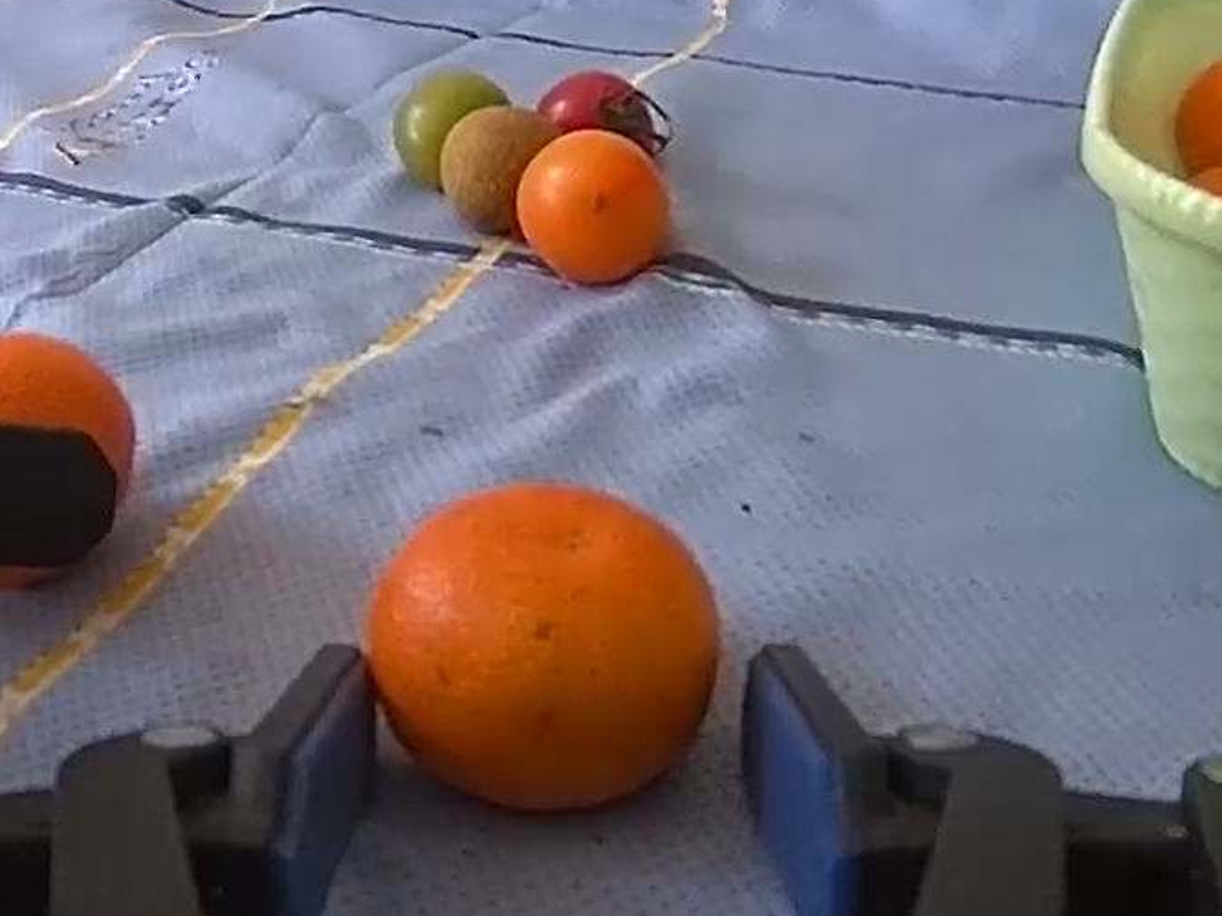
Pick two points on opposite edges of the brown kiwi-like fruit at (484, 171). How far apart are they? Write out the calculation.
Real size ≈ 2.6 cm
Edge pixels: (463, 217), (515, 106)
Size in the image = √((515 - 463)² + (217 - 106)²) = 123 px
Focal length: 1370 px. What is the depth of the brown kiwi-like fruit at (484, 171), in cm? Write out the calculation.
Distance from the camera = focal length · real size / size in the image = 1370 · 2.6 / 123 = 29.0 cm
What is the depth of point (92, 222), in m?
0.304
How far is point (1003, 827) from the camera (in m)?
0.083
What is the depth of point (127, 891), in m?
0.074
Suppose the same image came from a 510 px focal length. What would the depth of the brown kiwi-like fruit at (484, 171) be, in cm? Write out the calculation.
Distance from the camera = focal length · real size / size in the image = 510 · 2.6 / 123 = 10.8 cm
